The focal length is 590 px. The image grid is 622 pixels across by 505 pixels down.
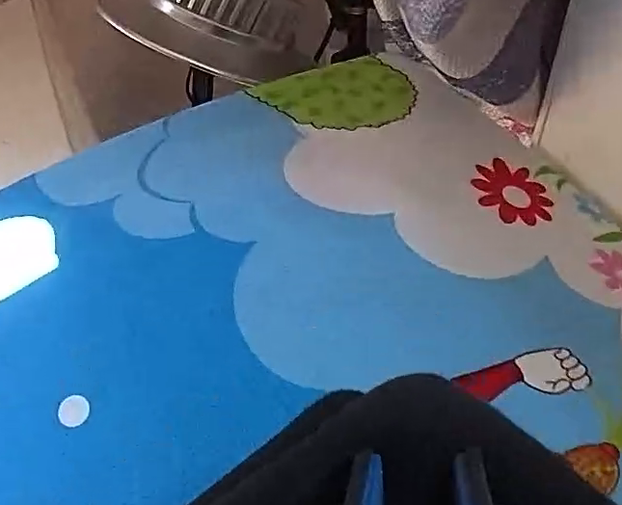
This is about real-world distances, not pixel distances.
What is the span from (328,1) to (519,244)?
305 millimetres

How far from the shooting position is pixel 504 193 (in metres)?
0.26

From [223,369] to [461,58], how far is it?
6.24 inches

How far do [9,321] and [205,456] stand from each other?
4.07 inches

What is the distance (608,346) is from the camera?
20.0cm

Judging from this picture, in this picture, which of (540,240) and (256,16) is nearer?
(540,240)

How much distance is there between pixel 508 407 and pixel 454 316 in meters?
0.04

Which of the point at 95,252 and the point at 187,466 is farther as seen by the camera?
the point at 95,252

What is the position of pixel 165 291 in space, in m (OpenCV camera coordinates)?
(-0.056, 0.014, 0.224)

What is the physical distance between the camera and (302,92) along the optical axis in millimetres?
313

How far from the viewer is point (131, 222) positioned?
0.820ft

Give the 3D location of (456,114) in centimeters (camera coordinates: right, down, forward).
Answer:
(7.3, -7.3, 29.8)

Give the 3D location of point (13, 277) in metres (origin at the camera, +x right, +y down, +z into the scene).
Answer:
(-0.128, 0.007, 0.232)

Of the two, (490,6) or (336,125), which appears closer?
(490,6)

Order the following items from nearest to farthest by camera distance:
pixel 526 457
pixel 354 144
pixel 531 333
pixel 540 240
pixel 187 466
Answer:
pixel 526 457 → pixel 187 466 → pixel 531 333 → pixel 540 240 → pixel 354 144

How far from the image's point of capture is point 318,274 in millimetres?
227

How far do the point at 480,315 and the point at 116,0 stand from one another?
323mm

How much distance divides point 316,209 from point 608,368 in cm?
13.3

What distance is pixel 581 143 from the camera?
25.7 centimetres

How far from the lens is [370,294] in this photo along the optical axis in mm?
220

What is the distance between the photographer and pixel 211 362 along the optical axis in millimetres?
202

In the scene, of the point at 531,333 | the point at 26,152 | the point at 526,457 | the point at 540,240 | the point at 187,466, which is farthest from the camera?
the point at 26,152

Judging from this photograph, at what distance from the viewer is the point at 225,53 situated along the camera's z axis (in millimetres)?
361
